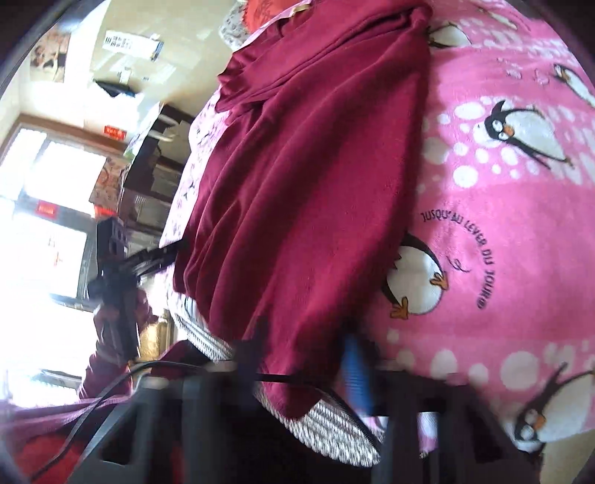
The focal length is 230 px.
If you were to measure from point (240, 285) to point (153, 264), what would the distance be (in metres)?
0.179

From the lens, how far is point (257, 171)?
218 millimetres

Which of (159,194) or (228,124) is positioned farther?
(159,194)

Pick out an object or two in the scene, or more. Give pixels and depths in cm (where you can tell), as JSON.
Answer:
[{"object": "bright window", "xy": [40, 208]}, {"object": "garment", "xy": [308, 178], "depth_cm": 14.7}]

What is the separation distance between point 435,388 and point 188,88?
197.6 cm

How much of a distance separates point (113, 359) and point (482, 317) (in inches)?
16.36

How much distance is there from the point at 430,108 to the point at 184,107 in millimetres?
2020

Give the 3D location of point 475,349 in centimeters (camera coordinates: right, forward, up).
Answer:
(7.2, 6.8, -3.5)

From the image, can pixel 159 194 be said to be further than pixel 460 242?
Yes

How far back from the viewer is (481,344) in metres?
0.067

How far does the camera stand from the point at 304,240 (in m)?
0.148

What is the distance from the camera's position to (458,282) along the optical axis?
3.21 inches

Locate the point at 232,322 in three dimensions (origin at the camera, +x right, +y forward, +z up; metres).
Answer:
(-0.055, 0.181, -0.048)

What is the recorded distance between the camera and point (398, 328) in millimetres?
98

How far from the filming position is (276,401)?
12.1cm

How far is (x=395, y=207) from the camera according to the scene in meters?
0.104

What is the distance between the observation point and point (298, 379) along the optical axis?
0.116 meters

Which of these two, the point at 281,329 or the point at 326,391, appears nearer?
the point at 326,391
